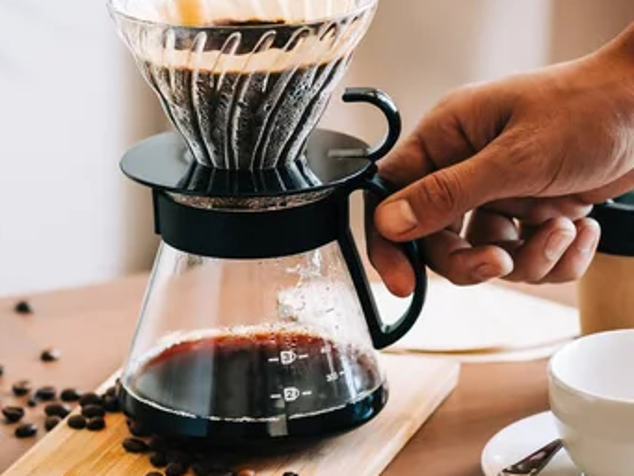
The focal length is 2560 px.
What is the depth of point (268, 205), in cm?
112.4
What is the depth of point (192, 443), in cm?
115.3
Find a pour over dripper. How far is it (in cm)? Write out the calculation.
Pixel: (244, 54)
Endpoints: (136, 60), (354, 49)
Size in the image = √((354 - 136)² + (60 - 49)²) = 218 px
Real size ≈ 9.5 cm
Depth = focal length × real size / size in the image = 2560 × 9.5 / 218 = 111.6 cm
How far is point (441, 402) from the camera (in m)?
1.237
